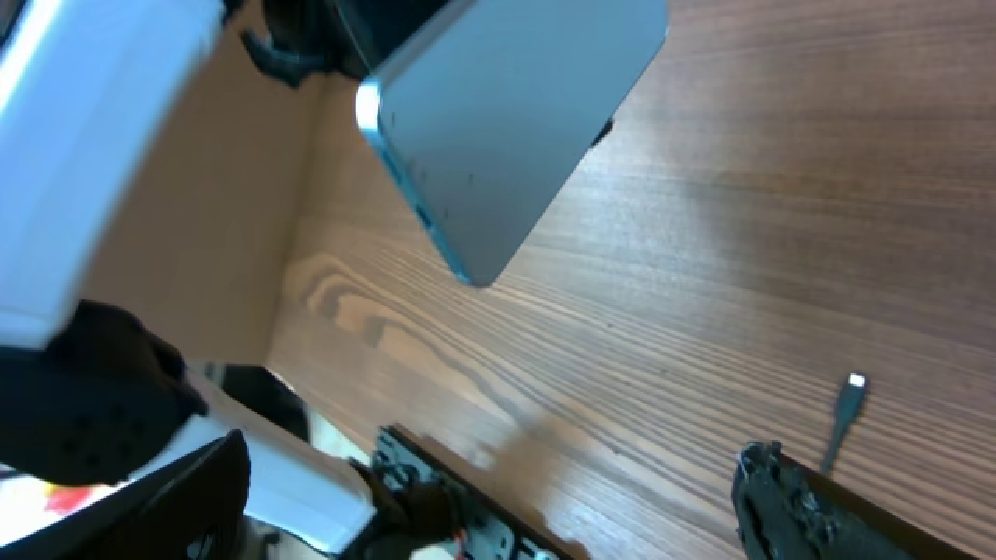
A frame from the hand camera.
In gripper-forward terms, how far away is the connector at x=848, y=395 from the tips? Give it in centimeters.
Roughly 20.0 cm ahead of the tips.
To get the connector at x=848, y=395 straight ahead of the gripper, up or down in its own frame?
Move the gripper down.
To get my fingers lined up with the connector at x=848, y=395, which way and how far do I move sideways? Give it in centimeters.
Approximately 23.5 cm to the right.
